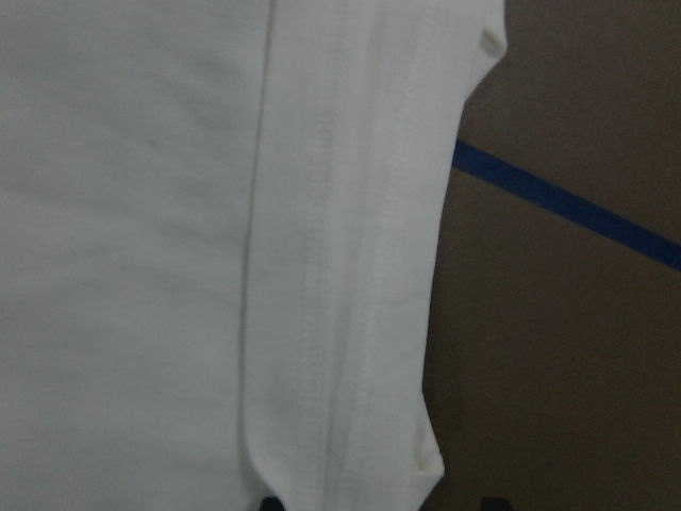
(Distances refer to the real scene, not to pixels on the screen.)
how far pixel (286, 322) from pixel (575, 334)
approximately 11.1 centimeters
Pixel (366, 316) — depth?
approximately 15.6 centimeters
Along the viewing direction, how far away is pixel (511, 325)?
approximately 17.7 centimeters
